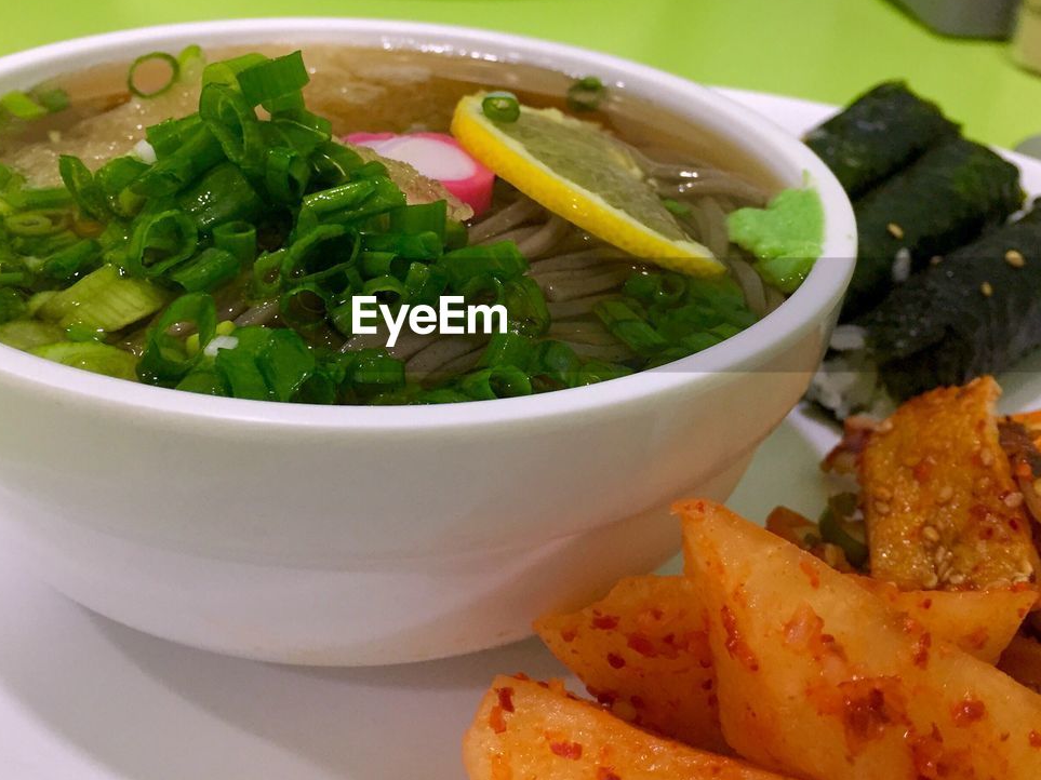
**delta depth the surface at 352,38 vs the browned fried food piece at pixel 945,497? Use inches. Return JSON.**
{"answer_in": 2}

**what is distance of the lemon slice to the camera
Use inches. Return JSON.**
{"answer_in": 13}

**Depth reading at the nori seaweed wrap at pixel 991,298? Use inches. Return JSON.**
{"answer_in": 15}

